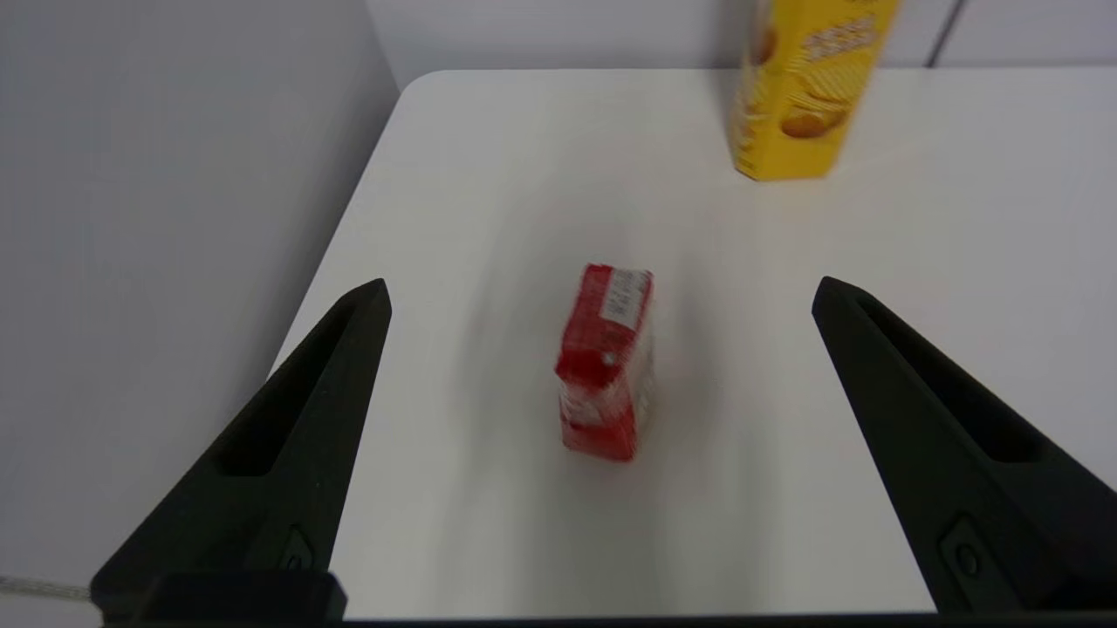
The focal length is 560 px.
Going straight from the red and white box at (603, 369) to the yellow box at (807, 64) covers 20 centimeters.
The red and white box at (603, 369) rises 9 centimeters from the table.
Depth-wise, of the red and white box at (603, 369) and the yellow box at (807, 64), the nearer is the red and white box.
